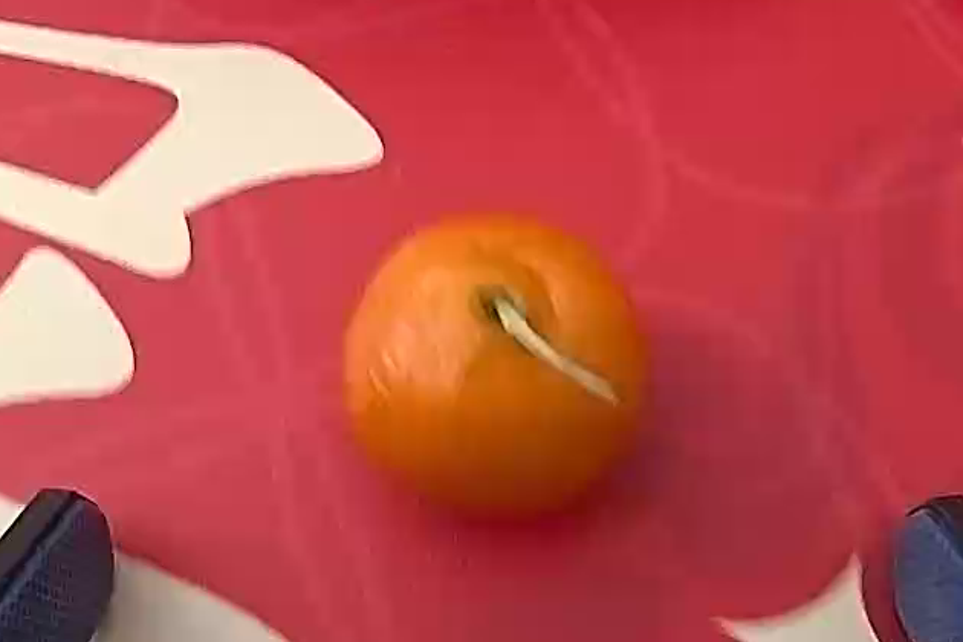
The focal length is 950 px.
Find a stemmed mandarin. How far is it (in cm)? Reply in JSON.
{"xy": [489, 363], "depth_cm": 9.4}
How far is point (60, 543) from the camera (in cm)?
9.4
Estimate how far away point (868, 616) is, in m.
0.106
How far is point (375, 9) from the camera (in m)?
0.164
